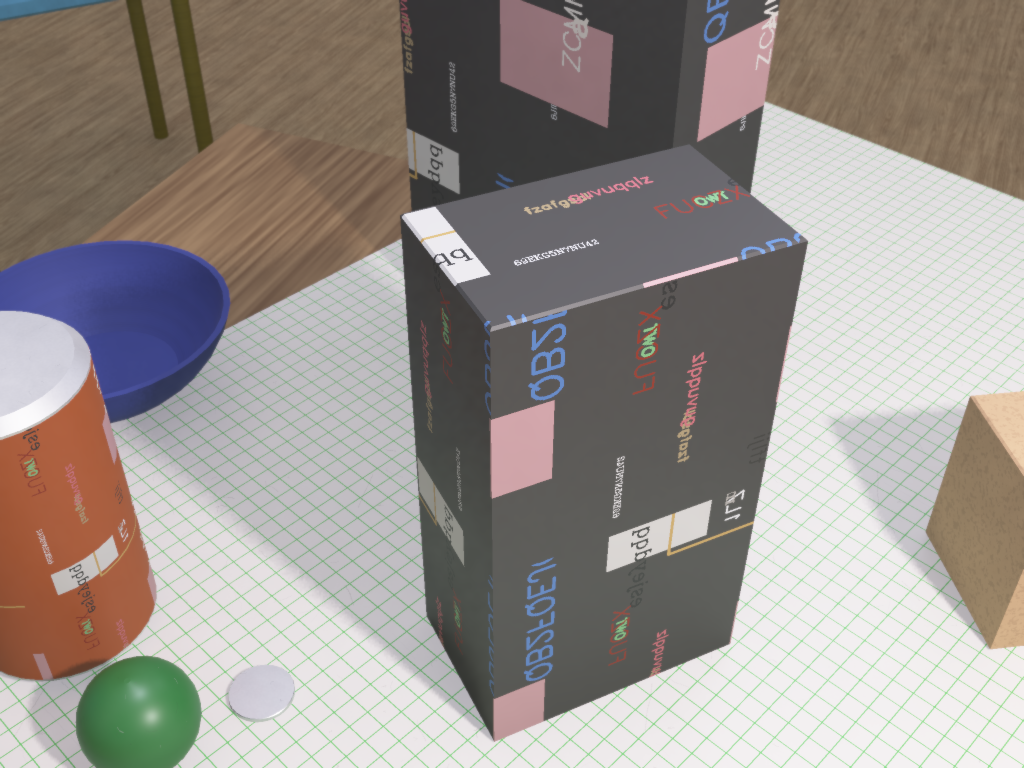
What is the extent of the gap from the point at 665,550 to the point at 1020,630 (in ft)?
0.488

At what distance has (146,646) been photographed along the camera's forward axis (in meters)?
0.438

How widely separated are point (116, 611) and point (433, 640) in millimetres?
114

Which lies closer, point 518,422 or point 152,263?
point 518,422

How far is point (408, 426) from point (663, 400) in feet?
0.704

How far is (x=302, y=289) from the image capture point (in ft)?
2.024

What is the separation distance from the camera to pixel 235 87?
250.2cm

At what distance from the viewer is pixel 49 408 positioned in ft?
1.179

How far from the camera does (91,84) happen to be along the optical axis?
2511 mm

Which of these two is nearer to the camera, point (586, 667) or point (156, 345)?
point (586, 667)

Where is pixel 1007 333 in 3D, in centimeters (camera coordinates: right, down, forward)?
(24.7, -2.5, 58.8)

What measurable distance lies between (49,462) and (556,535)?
6.26 inches

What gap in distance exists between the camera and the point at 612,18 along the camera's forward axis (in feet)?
1.428

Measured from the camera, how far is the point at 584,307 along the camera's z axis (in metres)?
0.303

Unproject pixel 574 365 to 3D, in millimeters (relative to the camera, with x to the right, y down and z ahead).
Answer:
(17, -5, 314)

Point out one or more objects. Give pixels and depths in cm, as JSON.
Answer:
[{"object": "box", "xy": [592, 422], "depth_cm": 33.1}, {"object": "coin", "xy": [261, 693], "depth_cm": 42.0}]

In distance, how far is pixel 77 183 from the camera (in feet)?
7.191
